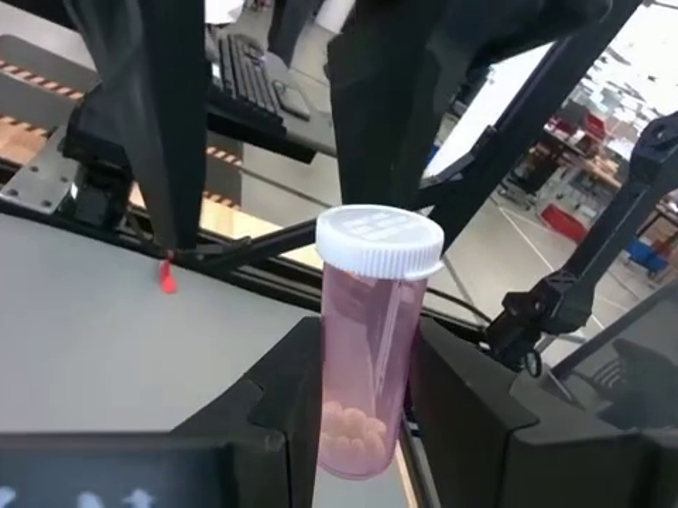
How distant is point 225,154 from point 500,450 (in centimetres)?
288.8

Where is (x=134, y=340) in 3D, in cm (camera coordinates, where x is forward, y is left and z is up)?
(40.9, 18.6, -7.9)

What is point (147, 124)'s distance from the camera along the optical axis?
0.080 m

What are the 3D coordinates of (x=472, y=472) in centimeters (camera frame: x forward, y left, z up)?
(7.0, -2.0, -3.3)

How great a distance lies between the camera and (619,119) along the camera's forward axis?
179.71 inches

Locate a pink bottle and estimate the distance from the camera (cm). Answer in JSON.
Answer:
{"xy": [372, 339], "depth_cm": 9.2}

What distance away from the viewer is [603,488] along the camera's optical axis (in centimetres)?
4.2

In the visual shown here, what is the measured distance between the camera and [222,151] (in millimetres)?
2780

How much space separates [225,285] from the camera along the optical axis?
1.746 ft

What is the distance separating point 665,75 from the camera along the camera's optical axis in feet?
14.170

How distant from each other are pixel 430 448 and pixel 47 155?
0.576 m

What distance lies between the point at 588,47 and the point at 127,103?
0.488 metres

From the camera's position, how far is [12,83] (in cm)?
204.1

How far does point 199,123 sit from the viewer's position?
0.088 meters

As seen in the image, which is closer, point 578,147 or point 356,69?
point 356,69

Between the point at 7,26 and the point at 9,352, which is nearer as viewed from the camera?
the point at 9,352

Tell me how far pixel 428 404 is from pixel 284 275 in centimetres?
51.3

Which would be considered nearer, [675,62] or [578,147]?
[675,62]
